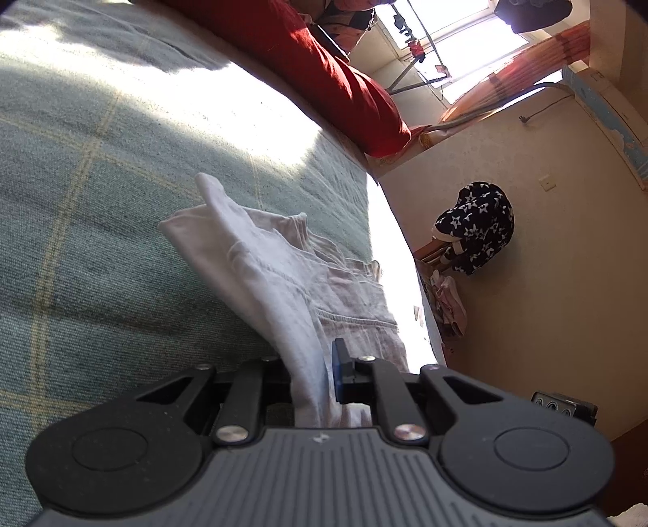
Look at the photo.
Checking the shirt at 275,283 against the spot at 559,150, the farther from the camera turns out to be the spot at 559,150.
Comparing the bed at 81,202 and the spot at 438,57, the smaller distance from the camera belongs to the bed at 81,202.
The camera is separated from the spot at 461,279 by 61.1 in.
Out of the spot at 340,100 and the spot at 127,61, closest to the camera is the spot at 127,61.
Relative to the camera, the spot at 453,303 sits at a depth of 48.2 in.
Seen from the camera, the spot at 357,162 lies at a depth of 29.2 in.
